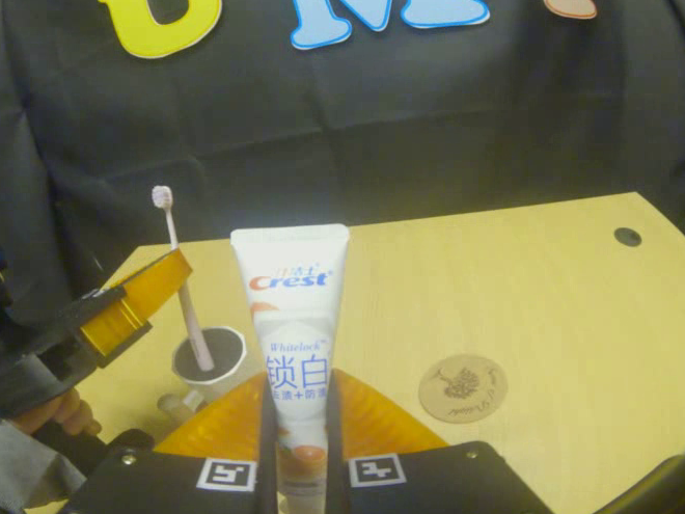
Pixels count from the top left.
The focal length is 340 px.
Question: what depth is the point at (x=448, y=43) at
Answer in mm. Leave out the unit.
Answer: 379

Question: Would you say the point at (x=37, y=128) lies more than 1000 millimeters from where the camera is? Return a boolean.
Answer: false

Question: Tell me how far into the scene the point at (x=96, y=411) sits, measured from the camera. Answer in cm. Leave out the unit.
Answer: 32.0

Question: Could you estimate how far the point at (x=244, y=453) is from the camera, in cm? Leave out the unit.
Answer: 7.8

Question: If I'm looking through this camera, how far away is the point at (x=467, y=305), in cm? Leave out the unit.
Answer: 42.7

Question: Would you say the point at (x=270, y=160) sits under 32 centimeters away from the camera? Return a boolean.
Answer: false

